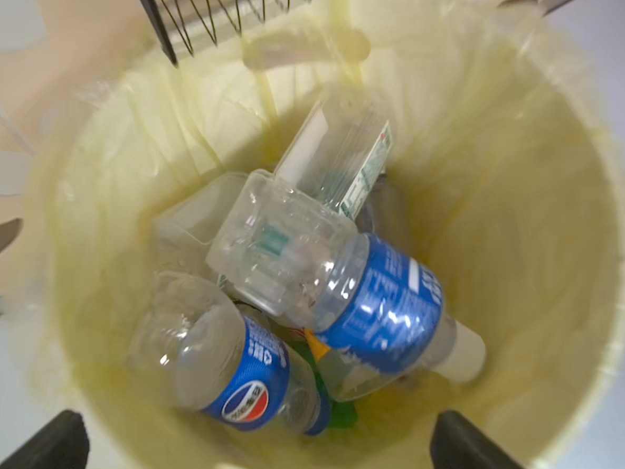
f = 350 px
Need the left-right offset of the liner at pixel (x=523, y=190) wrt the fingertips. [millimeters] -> 147 millimeters to the right.
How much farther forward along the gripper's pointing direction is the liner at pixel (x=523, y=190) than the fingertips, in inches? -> 4.7 inches.
